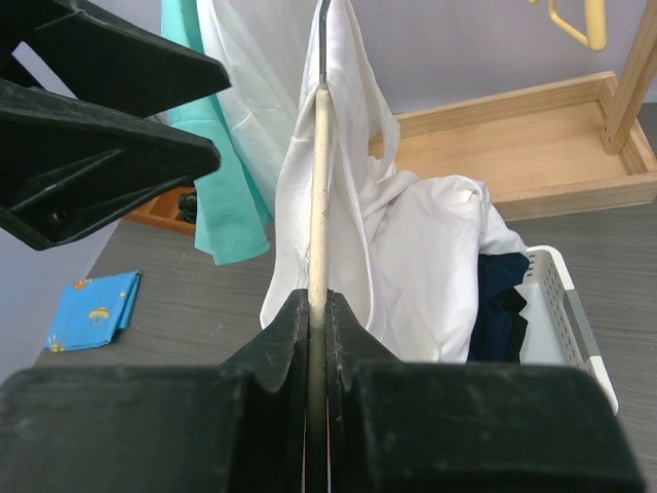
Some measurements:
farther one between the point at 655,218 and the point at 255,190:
the point at 655,218
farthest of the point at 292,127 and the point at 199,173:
the point at 292,127
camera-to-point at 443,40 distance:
69.5 cm
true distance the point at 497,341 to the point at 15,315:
91.0 cm
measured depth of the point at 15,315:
82.2 cm
